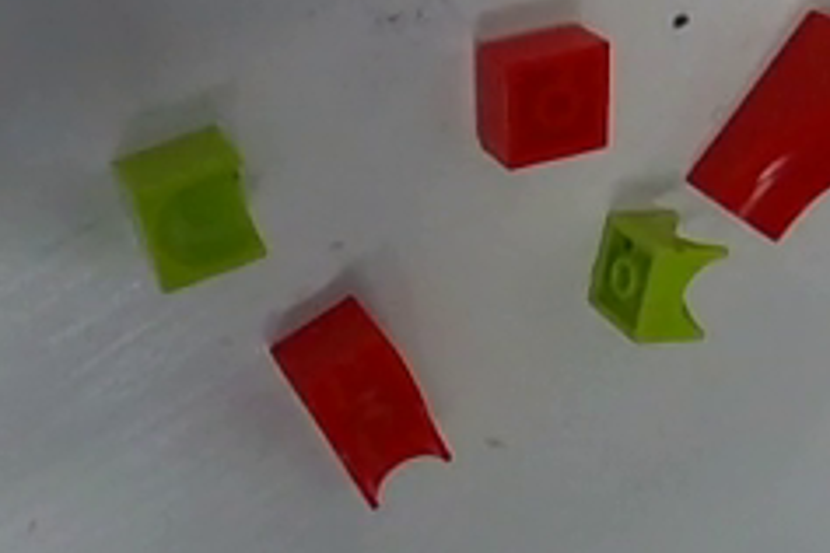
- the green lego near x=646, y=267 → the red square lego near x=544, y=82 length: 38 millimetres
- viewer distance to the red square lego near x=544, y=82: 192 millimetres
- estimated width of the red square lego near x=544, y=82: 19 millimetres
